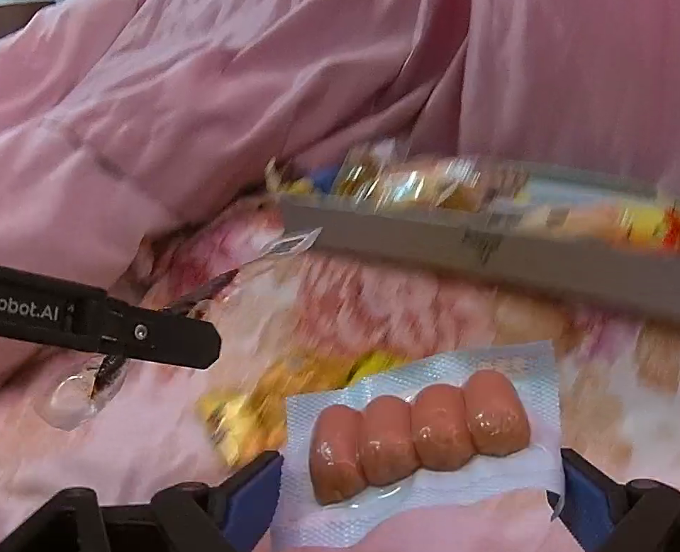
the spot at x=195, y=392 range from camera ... 34 centimeters
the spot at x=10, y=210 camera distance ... 35 centimeters
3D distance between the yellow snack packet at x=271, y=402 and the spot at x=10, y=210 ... 26 centimeters
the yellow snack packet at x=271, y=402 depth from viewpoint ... 30 centimeters
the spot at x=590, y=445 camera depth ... 24 centimeters
